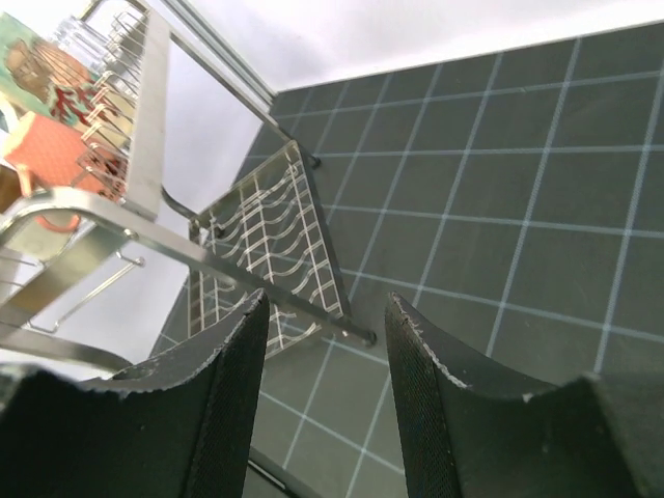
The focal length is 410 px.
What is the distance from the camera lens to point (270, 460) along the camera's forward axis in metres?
0.565

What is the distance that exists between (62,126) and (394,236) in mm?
426

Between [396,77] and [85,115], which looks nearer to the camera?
[85,115]

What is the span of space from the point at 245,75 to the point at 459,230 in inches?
26.57

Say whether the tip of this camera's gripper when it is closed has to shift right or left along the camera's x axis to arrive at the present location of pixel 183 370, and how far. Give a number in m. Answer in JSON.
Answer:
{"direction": "left", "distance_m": 0.026}

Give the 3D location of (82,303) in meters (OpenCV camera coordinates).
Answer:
(-0.461, 0.101, 0.739)

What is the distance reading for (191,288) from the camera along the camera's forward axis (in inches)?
29.25

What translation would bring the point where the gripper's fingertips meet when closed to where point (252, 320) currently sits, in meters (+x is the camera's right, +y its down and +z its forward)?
(-0.021, 0.003, -0.032)

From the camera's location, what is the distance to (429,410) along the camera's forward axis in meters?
0.083

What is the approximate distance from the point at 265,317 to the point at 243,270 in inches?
10.00

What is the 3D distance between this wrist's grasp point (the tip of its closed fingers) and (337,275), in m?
0.463

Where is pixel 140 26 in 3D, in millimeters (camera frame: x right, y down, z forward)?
(-240, -275, 498)

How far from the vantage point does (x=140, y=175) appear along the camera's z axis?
1.054 ft

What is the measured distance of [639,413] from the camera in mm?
33

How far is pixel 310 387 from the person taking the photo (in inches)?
22.78

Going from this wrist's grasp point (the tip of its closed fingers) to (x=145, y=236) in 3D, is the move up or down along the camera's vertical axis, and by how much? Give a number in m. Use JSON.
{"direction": "up", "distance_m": 0.027}

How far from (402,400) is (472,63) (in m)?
0.687

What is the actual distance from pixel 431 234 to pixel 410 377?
489mm

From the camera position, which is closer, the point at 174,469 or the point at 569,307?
the point at 174,469

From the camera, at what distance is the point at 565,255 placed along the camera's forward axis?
1.503 ft

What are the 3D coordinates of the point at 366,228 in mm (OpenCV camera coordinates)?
(52, -31, 645)

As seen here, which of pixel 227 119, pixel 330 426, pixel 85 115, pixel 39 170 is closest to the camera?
pixel 39 170

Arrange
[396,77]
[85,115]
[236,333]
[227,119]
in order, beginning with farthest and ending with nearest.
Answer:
1. [227,119]
2. [396,77]
3. [85,115]
4. [236,333]

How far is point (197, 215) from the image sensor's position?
2.664ft

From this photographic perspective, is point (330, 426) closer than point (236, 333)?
No

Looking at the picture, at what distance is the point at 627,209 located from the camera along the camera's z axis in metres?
0.443

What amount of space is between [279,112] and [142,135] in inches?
25.22
